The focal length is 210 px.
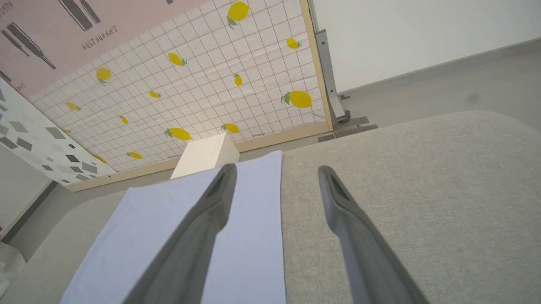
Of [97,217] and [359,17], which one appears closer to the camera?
[97,217]

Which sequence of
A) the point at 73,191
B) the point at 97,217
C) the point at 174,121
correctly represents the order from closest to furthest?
the point at 97,217 → the point at 174,121 → the point at 73,191

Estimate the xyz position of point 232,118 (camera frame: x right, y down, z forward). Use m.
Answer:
(-0.168, -0.141, 0.928)

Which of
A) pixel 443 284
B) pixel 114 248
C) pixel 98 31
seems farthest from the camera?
pixel 98 31

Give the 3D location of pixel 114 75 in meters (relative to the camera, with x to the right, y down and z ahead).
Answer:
(-0.615, -0.296, 0.807)

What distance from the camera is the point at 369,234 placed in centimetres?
7.1

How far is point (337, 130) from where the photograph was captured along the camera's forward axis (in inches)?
36.50

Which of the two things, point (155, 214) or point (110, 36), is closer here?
point (155, 214)

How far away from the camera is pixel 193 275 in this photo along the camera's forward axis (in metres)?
0.063

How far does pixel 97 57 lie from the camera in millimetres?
759

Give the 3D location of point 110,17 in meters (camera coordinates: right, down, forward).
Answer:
(-0.534, -0.443, 0.668)

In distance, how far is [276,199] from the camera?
1.080 feet

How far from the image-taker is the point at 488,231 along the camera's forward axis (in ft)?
0.689

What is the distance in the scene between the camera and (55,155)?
3.780 ft

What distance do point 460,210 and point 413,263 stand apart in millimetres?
89

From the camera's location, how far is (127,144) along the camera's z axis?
3.508ft

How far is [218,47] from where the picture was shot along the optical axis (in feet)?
2.374

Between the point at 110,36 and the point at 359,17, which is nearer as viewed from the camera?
the point at 110,36

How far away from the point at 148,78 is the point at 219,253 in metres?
0.788

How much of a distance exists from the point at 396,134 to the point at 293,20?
0.512m

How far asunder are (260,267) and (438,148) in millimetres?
306

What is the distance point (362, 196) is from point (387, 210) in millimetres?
34

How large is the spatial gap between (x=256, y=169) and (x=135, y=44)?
27.19 inches
